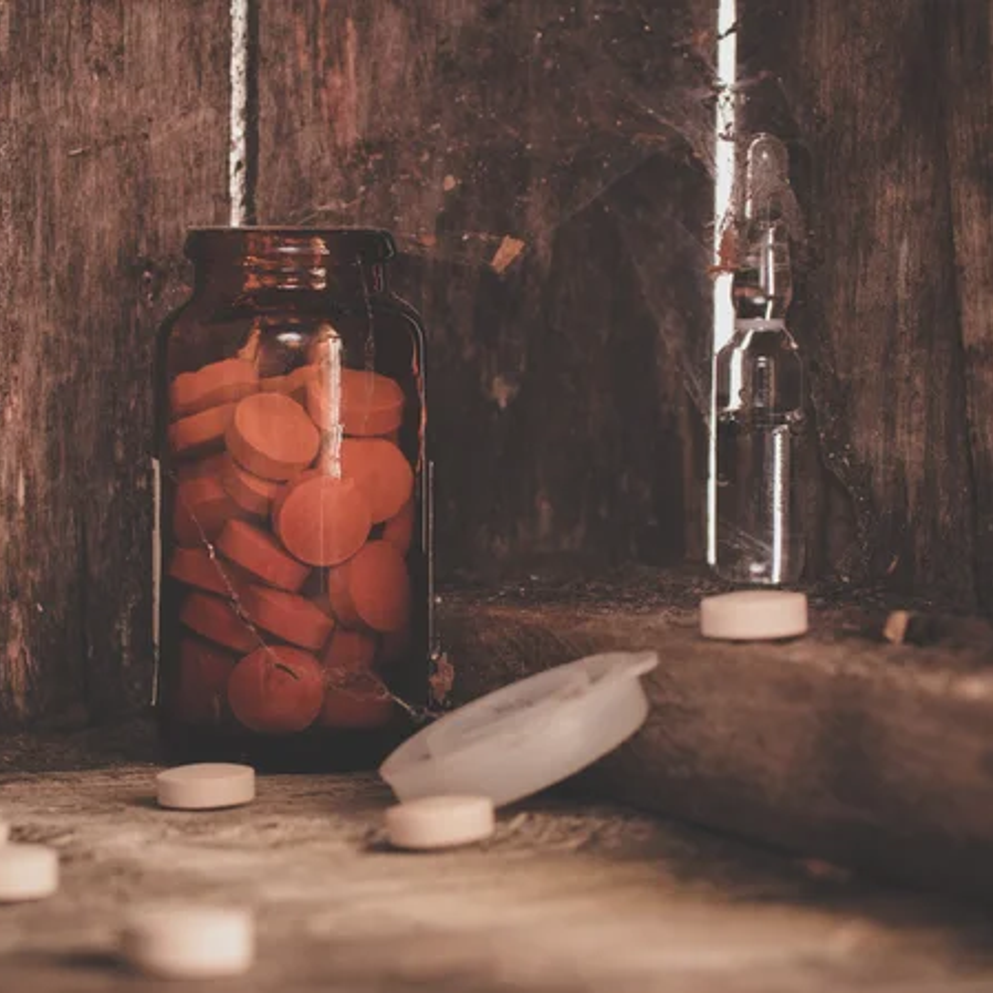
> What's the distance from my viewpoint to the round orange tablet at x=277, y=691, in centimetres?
Close to 32.7 cm.
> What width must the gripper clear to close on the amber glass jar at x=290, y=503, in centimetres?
Around 3.2 cm, I'd say.
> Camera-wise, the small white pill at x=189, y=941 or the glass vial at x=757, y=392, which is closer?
It's the small white pill.
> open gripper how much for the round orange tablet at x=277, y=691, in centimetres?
Close to 1.1 cm.
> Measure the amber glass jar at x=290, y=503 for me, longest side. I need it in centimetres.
Somewhere around 6.5 cm.
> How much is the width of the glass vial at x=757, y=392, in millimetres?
Looks like 11 mm.
